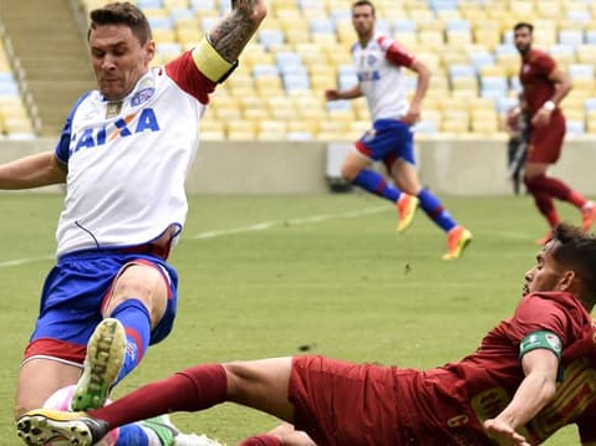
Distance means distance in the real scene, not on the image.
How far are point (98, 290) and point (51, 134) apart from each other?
44.3 meters

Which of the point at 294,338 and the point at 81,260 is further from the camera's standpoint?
the point at 294,338

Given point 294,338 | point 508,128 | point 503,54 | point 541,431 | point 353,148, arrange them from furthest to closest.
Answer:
point 503,54 → point 508,128 → point 353,148 → point 294,338 → point 541,431

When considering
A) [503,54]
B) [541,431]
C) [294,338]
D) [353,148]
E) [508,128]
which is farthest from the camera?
[503,54]

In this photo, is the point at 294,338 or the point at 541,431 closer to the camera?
the point at 541,431

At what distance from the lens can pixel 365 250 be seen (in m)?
31.6

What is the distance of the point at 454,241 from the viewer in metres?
30.1

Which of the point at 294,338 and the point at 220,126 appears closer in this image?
the point at 294,338

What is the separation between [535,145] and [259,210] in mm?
10290

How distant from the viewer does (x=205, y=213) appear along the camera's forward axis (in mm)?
42996

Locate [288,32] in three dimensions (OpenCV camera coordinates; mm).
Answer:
(-175, -3352, 60343)

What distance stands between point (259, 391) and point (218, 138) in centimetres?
4465

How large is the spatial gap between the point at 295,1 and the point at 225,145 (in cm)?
882

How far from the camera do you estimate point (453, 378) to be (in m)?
10.9

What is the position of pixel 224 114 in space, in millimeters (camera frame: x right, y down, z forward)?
(-1214, -1790, 56684)

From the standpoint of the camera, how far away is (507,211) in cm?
4426

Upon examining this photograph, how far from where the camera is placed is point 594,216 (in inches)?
1325

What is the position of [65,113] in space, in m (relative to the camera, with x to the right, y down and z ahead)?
(-3.92, -1.84, 57.74)

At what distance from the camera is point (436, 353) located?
57.7 feet

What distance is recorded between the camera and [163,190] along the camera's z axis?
12.2 m

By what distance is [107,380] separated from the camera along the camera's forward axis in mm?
10248

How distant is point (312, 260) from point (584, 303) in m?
18.2

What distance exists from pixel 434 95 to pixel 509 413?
159 feet
